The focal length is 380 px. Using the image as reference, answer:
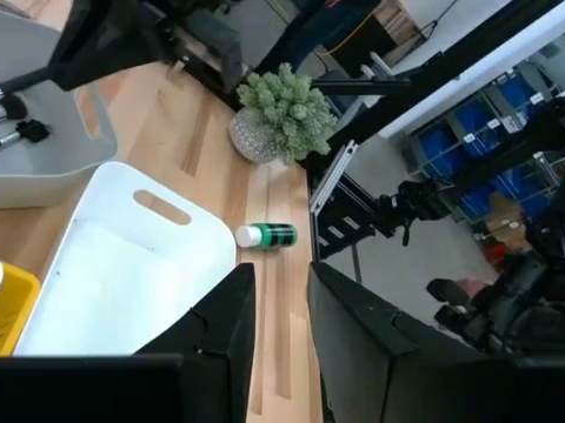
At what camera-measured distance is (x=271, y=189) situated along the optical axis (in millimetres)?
621

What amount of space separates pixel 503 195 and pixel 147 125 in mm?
5468

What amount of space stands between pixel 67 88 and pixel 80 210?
0.112 metres

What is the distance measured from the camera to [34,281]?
22.6cm

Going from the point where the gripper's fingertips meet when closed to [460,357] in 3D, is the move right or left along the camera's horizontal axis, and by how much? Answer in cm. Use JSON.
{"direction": "right", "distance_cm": 2.4}

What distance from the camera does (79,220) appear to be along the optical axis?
0.330m

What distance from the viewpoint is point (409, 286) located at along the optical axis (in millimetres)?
3149

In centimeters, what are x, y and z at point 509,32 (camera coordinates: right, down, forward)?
(31.9, -25.4, 56.3)

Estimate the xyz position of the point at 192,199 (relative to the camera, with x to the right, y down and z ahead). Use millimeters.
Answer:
(-112, -15, 466)

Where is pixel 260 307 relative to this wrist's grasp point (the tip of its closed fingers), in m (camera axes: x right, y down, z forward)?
(-0.028, 0.096, 0.350)

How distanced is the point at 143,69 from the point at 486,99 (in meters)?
4.710

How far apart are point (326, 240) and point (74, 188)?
0.648 m

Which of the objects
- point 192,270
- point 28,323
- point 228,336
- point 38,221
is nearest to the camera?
point 228,336

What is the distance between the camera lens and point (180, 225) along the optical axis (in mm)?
351

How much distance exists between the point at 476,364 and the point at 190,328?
4.4cm

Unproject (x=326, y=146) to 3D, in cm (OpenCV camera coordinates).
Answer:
(6.5, -9.8, 57.9)

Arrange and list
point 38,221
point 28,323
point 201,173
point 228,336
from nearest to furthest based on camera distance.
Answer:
point 228,336 → point 28,323 → point 38,221 → point 201,173

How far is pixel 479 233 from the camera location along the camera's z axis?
5257 mm

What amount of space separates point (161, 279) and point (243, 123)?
291mm

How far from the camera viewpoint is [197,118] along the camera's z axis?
56.4cm

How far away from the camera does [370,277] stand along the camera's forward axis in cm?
273.9

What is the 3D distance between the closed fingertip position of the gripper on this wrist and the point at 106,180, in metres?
0.243

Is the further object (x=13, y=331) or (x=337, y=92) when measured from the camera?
(x=337, y=92)

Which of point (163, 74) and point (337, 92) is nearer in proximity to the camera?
point (163, 74)

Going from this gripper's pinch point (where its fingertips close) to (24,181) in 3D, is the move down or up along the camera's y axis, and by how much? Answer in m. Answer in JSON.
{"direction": "up", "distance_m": 0.042}

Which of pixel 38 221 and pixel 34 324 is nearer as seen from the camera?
pixel 34 324

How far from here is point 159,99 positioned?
51.9 centimetres
